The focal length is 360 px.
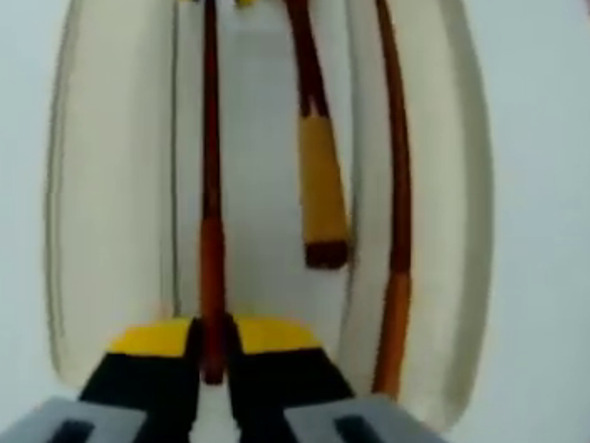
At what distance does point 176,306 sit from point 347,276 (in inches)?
2.49

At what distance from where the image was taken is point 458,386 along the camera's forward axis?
0.131m

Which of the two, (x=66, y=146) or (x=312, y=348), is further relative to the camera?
(x=66, y=146)

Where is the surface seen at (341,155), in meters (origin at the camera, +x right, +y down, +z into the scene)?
(0.018, -0.024, 0.130)

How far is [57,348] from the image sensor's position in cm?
11.5

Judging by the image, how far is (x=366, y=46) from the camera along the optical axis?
0.134 meters

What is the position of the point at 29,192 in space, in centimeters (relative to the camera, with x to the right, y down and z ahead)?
(-11.1, -0.8, 11.7)

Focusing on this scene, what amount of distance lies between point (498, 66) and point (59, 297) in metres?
0.227

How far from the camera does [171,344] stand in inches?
3.40

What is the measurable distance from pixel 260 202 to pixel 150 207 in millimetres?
41

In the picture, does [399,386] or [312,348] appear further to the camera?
[399,386]

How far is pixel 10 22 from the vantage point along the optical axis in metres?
0.117

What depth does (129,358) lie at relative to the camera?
7.6 centimetres

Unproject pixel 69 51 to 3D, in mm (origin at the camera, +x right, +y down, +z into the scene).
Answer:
(-100, -76, 120)

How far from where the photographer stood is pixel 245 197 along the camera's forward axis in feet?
0.415

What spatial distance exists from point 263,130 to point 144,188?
5.0 cm

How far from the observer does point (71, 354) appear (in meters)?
0.115

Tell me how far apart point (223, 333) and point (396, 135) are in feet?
0.319

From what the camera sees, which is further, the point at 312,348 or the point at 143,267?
the point at 143,267

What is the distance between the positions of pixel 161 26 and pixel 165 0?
1.5cm

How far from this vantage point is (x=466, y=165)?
0.447 ft
